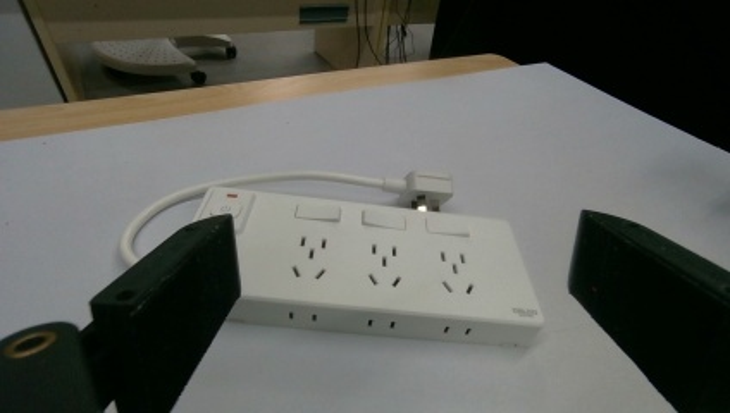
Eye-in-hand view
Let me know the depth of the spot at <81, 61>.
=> 1.71 m.
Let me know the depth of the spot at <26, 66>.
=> 1.07 m.
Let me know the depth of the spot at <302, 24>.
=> 1.45 m.
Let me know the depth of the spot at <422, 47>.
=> 1.97 m.
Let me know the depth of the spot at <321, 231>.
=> 0.24 m.
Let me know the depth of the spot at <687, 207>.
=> 0.36 m.
